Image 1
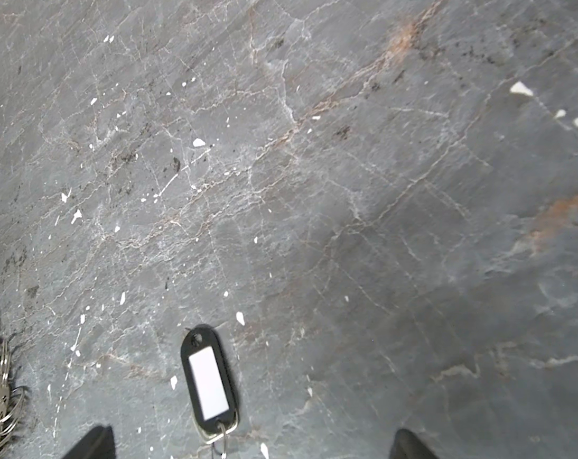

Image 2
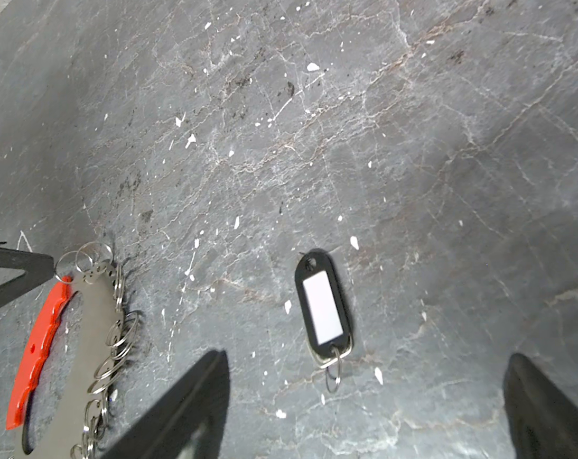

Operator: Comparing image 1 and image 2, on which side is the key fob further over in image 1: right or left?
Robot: left
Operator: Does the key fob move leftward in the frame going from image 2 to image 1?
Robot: yes
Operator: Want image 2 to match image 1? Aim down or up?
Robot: up
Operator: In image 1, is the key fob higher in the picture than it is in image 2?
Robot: no
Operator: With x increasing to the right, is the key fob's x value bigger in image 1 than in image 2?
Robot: no
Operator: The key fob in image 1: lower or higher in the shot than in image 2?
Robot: lower
